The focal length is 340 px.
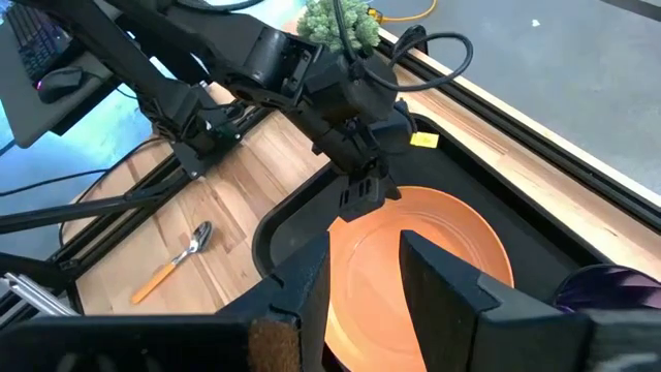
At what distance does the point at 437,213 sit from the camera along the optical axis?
0.470 m

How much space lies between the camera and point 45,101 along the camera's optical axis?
0.784 meters

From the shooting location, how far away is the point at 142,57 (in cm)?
45.8

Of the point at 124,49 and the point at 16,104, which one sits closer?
the point at 124,49

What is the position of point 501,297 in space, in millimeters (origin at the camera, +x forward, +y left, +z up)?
(63, -31, -21)

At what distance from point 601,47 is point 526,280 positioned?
164.6cm

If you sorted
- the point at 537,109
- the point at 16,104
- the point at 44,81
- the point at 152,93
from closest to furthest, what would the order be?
the point at 152,93
the point at 44,81
the point at 16,104
the point at 537,109

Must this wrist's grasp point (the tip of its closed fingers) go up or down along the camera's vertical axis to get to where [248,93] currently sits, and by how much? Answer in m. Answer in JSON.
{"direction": "up", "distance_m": 0.114}

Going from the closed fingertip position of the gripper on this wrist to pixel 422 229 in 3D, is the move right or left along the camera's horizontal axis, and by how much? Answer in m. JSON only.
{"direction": "right", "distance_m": 0.113}

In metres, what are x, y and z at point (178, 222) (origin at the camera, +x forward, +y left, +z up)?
(0.620, 0.293, -0.064)

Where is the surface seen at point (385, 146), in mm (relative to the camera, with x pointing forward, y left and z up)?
(407, -60, 51)

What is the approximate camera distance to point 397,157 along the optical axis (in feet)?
1.792

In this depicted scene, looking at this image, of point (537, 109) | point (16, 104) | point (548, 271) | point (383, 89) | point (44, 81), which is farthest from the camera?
point (537, 109)

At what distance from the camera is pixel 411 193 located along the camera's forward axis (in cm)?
47.7

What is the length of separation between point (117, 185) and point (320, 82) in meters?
0.601

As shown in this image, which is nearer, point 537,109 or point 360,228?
point 360,228

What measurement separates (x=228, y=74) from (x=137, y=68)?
0.711 ft

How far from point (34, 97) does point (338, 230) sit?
2.820 feet

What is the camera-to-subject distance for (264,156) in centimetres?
62.6

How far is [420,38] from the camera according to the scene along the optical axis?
0.580 meters

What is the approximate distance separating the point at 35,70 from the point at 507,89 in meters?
1.725

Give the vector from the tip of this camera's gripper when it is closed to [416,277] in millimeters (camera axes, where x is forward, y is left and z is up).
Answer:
(-22, -10, -5)

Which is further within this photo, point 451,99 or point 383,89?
point 451,99

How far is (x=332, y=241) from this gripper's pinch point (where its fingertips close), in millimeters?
378

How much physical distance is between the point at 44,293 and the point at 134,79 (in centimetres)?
40.9

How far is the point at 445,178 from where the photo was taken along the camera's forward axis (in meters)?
0.508

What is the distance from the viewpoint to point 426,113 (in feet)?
1.853
